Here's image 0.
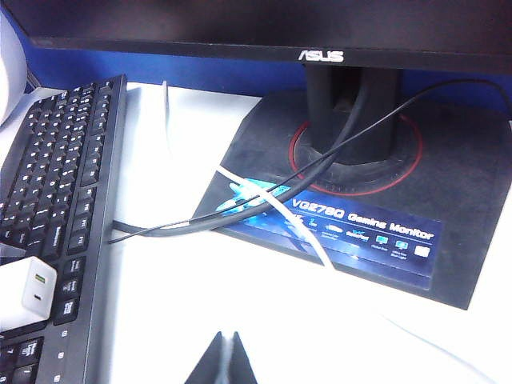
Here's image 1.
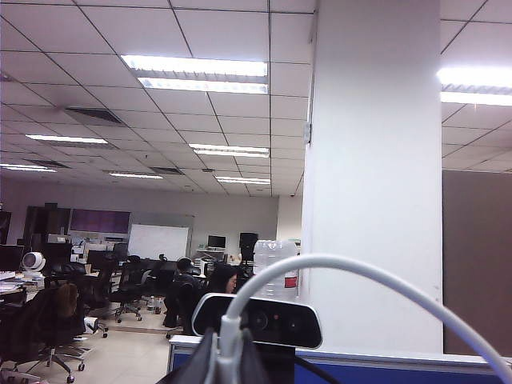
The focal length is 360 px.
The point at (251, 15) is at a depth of 226.7 cm.
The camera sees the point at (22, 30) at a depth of 249.3 cm.
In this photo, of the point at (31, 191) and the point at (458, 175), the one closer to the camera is the point at (458, 175).
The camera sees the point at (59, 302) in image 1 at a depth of 289.4 cm.
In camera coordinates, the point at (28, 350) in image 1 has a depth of 248.0 cm.
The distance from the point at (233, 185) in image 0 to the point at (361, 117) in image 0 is 13.7 cm.
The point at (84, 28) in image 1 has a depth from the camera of 245.6 cm.
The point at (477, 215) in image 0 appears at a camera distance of 27.7 cm.
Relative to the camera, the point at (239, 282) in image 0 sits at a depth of 29.4 cm.
